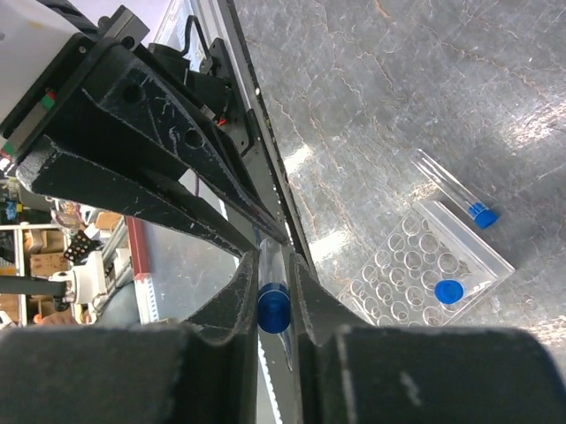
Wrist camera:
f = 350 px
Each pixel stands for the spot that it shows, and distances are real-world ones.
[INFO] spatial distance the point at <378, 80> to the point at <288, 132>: 5 inches
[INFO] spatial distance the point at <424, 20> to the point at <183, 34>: 19 inches
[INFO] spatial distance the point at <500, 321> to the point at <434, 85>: 7 inches
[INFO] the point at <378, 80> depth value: 13 inches
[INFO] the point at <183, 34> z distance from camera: 25 inches
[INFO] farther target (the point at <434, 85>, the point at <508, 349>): the point at <434, 85>
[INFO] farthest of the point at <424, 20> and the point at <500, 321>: the point at <424, 20>
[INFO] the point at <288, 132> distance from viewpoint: 16 inches
